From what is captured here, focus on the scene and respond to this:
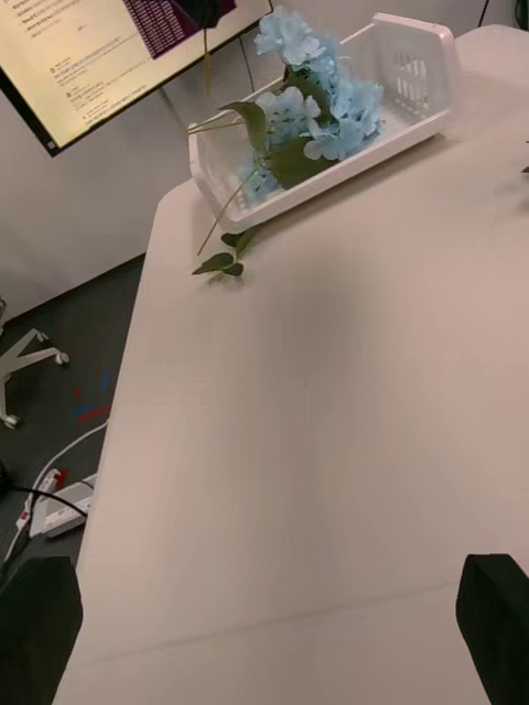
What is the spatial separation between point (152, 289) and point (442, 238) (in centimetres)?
42.9

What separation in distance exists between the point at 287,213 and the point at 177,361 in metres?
0.291

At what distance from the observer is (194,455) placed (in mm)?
420

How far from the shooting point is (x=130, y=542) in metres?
0.386

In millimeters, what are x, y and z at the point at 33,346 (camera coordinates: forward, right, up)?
(2500, -1306, 44)

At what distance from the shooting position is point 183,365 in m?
0.522

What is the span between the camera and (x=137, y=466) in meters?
0.445

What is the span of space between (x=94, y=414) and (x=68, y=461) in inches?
8.59

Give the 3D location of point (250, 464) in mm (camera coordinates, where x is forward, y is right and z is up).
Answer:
(383, -7, -98)

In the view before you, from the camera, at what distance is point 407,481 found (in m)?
0.312

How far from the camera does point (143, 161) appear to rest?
2.257 metres

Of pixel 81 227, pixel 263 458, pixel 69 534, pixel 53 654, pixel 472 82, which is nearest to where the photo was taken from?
pixel 53 654

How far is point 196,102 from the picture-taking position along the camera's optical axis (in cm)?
199.0

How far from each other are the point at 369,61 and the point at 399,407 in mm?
669

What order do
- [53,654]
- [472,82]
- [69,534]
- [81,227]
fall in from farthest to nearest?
[81,227]
[69,534]
[472,82]
[53,654]

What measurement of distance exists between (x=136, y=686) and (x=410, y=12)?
242.4 centimetres

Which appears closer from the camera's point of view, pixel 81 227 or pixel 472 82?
pixel 472 82

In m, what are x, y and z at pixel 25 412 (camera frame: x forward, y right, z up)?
(2.116, -1.145, -0.288)

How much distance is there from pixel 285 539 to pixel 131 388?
11.65 inches

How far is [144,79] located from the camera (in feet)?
5.490

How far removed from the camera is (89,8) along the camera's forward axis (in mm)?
1478

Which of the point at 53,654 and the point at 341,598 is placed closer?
the point at 53,654

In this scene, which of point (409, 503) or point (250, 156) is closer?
point (409, 503)
